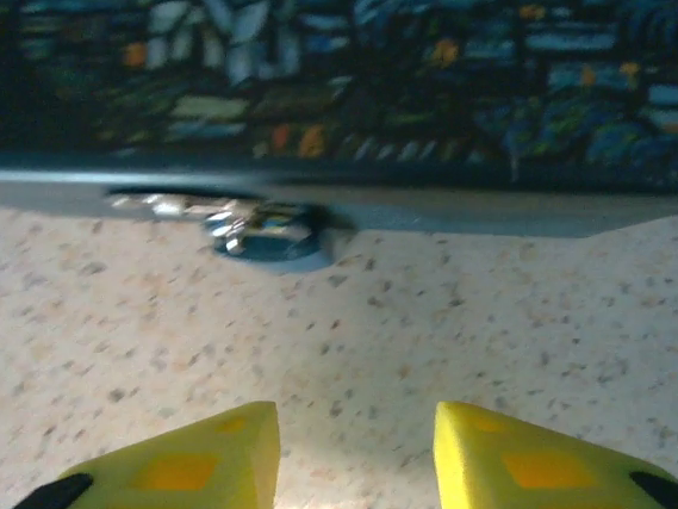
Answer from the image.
spatial distance point column 381, row 401 to the padlock near column 267, row 234: 2.3 inches
spatial distance point column 502, row 461 to point column 293, row 457: 2.9 inches
spatial distance point column 129, row 459 to point column 448, row 318: 3.2 inches
spatial distance point column 557, row 255 to point column 167, row 73: 4.0 inches
the padlock near column 267, row 234 camera distance: 3.5 inches
depth at point column 448, row 318: 4.8 inches
viewer distance to point column 502, row 461: 2.6 inches
point column 293, row 457 vs point column 167, row 73 closest: Point column 167, row 73
